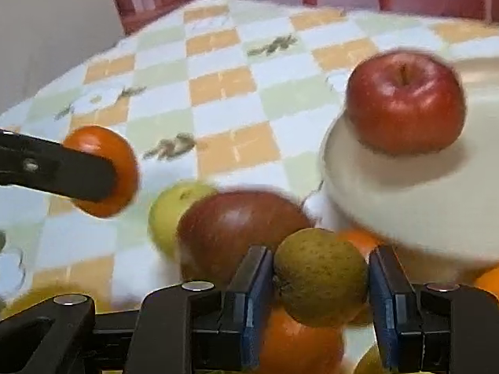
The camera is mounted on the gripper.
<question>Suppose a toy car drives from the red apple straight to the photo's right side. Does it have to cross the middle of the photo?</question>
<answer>No.</answer>
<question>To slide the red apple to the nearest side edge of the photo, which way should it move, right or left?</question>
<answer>Right.</answer>
